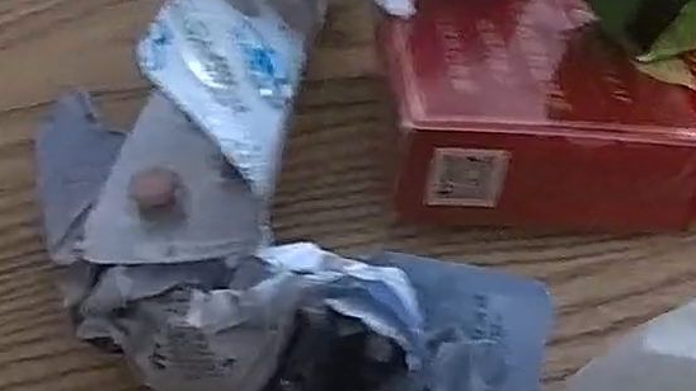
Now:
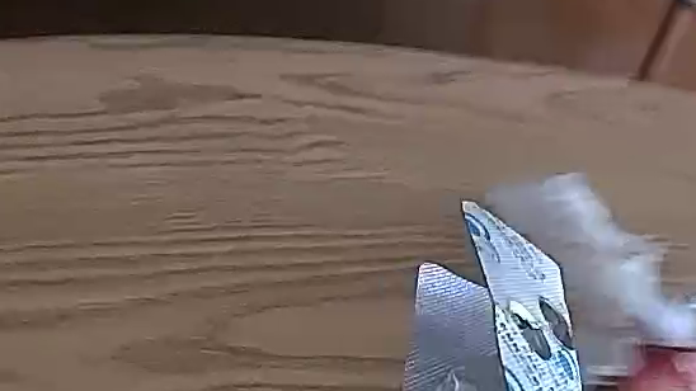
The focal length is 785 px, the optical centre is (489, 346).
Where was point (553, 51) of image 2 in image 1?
out of view
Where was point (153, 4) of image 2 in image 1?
out of view
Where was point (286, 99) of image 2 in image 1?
out of view
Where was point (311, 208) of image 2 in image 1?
out of view
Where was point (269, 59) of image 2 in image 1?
out of view
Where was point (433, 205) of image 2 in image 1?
out of view
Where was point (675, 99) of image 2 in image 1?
out of view
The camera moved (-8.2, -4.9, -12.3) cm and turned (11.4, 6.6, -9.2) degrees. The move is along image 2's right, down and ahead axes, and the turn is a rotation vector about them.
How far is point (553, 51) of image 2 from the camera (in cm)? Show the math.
In image 1: out of view, so can't triangulate
Depth by eye ≈ 146.2 cm
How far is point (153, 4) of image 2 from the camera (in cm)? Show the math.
In image 1: out of view, so can't triangulate
Depth by eye ≈ 115.6 cm
